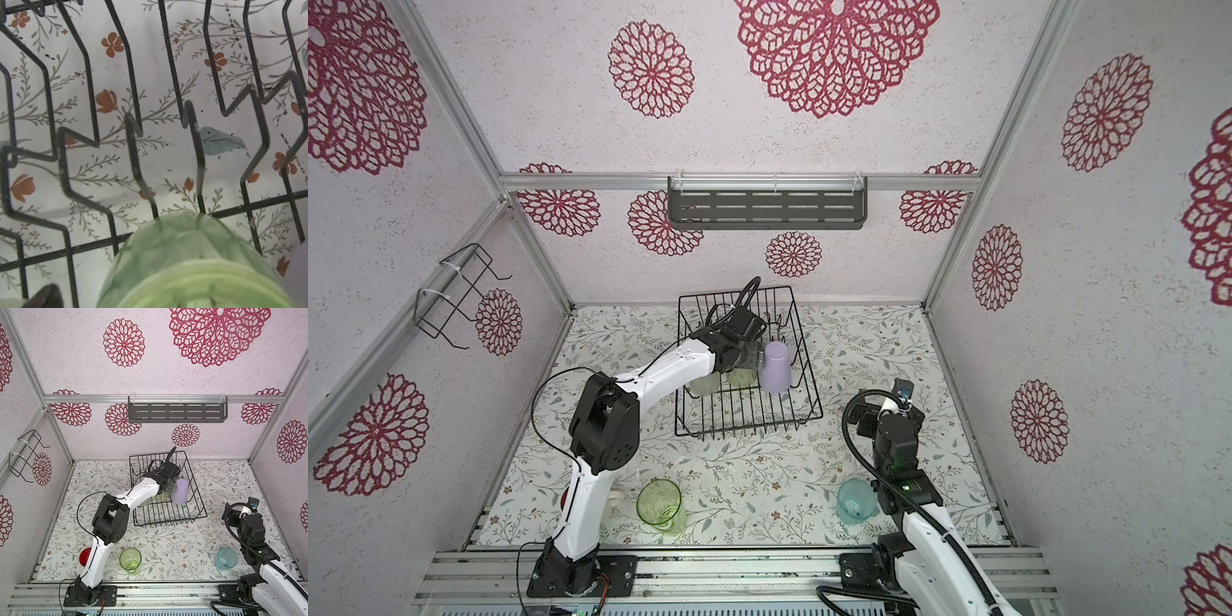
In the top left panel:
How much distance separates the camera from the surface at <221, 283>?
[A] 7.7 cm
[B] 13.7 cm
[A]
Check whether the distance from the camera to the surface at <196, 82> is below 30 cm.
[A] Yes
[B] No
[A]
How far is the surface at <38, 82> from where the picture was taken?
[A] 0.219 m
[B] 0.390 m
[A]
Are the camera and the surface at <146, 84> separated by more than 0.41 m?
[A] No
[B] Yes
[A]
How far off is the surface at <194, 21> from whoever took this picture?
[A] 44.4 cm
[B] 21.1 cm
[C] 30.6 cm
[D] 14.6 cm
[B]
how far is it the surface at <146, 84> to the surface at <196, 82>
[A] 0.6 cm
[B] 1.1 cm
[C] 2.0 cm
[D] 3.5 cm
[D]
